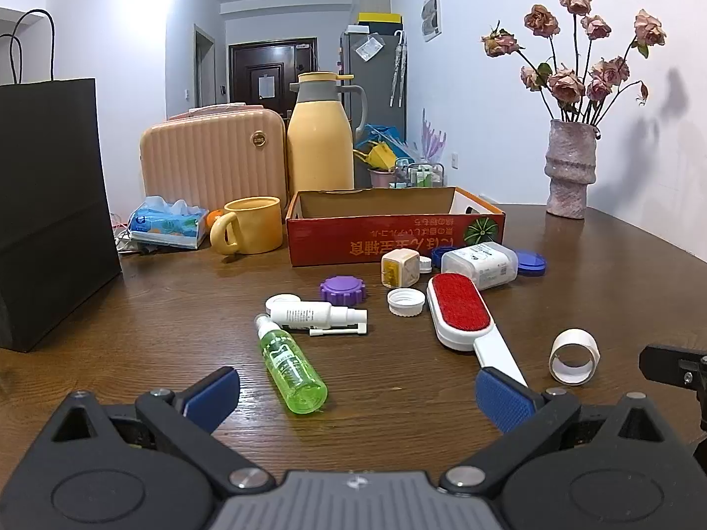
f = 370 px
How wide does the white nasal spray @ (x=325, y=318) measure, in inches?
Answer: 1.3 in
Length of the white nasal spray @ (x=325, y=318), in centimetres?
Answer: 9.7 cm
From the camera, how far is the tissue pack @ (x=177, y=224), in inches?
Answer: 23.1 in
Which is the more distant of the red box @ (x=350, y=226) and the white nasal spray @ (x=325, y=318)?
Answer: the red box
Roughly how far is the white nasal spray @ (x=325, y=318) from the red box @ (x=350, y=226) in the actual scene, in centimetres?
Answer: 18.8 cm
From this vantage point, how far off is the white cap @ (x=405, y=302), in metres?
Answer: 0.393 m
